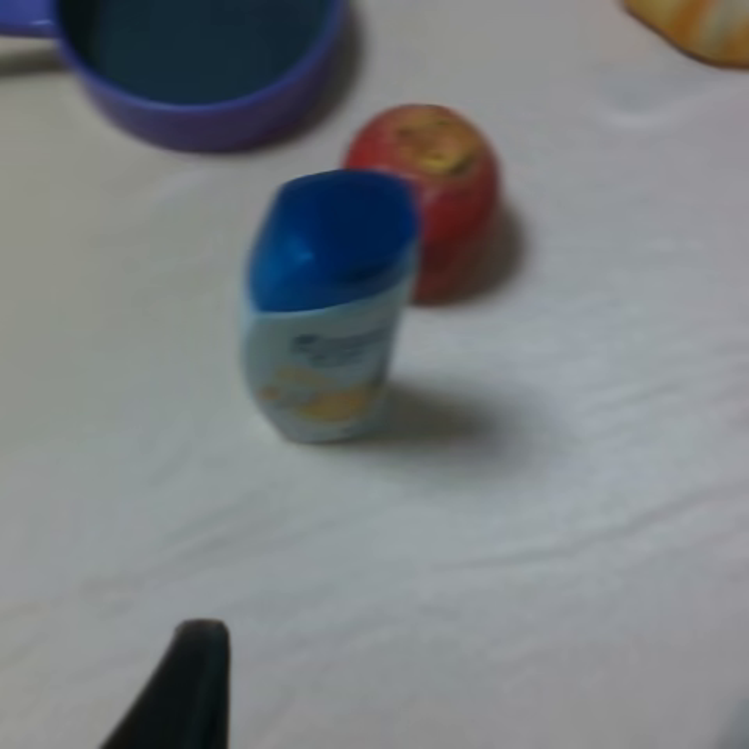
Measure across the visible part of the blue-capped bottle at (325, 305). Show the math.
Physical size ≈ 4.7 cm
Edges: (247, 298), (399, 313)
Size in the image = √((399 − 247)² + (313 − 298)²) = 153 px
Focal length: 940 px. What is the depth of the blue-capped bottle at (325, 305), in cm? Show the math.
Distance = focal length × physical size / size in the image = 940 × 4.7 / 153 = 28.9 cm
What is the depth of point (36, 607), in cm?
38.5
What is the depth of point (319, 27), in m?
0.461
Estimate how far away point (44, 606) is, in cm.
38.5
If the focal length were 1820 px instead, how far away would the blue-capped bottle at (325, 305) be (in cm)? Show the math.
Distance = focal length × physical size / size in the image = 1820 × 4.7 / 153 = 55.9 cm
